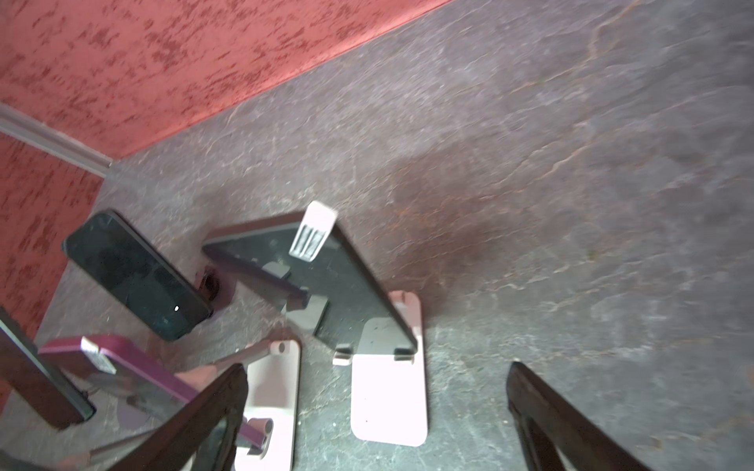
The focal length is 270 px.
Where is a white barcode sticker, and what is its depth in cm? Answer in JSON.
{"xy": [320, 216], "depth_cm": 9.5}
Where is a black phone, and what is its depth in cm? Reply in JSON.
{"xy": [106, 246], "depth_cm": 27.3}
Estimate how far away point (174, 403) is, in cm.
16.6
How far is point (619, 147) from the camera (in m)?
0.23
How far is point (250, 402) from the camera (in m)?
0.28
